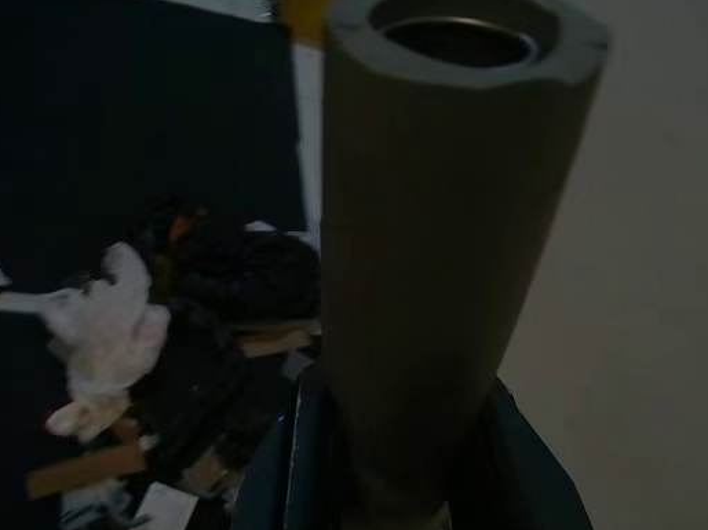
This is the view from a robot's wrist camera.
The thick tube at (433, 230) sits 0.057 m from the camera.
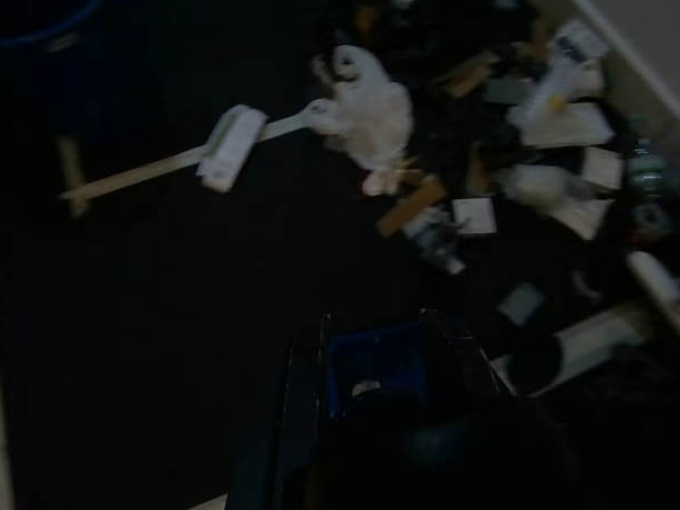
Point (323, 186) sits 0.765 m from the camera.
